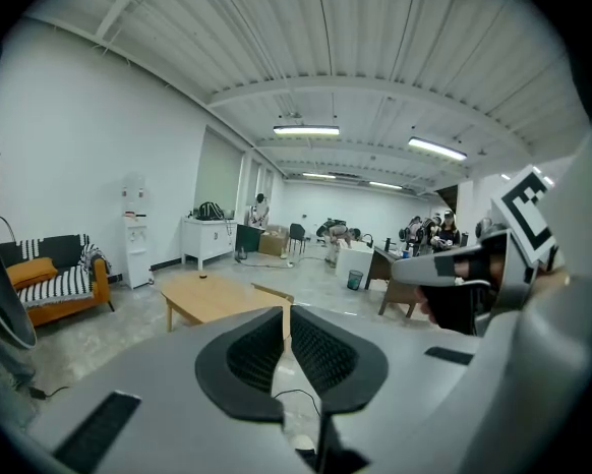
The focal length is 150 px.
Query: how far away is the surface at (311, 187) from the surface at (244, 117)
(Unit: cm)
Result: It's about 320.5 cm.
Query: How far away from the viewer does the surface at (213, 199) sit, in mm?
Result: The depth is 2889 mm.
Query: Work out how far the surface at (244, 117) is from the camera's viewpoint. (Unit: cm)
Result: Depth: 249.9 cm.
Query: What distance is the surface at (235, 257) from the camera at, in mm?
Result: Somewhere near 2660 mm.
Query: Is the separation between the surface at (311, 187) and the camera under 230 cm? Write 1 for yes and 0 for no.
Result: 0
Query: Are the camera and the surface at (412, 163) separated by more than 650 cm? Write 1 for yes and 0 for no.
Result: 0
